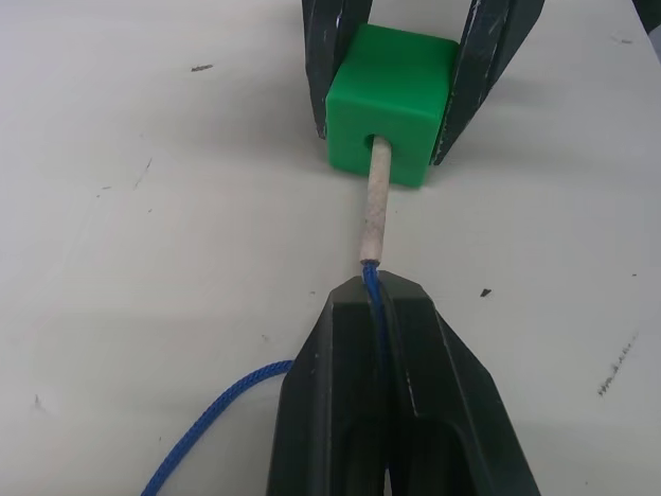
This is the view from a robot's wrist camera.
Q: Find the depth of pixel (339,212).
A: 0.116 m.
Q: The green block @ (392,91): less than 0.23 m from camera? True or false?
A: True.
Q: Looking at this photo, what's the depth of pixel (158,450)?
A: 0.086 m.
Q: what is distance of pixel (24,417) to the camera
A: 0.091 m.
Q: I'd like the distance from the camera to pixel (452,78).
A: 0.101 m.
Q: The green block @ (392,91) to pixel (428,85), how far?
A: 0.009 m.
